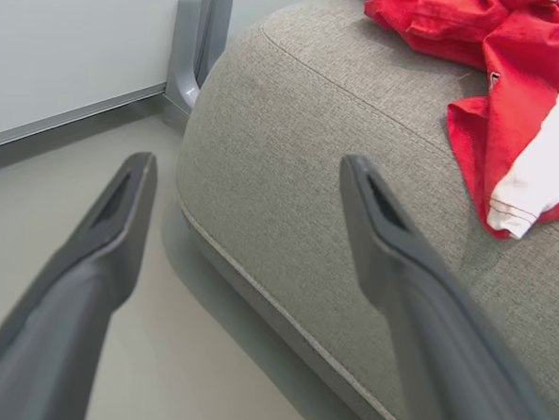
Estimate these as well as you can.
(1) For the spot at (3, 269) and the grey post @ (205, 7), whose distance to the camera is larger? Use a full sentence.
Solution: Measured from the camera, the farther of the spot at (3, 269) and the grey post @ (205, 7) is the grey post @ (205, 7).
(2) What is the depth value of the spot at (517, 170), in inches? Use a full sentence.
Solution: From the lens, the spot at (517, 170) is about 11.5 inches away.
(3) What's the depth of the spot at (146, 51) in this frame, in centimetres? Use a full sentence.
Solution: Relative to the camera, the spot at (146, 51) sits at a depth of 64.2 centimetres.
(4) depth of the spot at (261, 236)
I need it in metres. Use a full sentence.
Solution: The spot at (261, 236) has a depth from the camera of 0.425 metres.
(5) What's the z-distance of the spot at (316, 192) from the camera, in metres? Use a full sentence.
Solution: The z-distance from the camera to the spot at (316, 192) is 0.368 metres.
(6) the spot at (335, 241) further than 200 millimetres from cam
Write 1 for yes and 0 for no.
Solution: 1
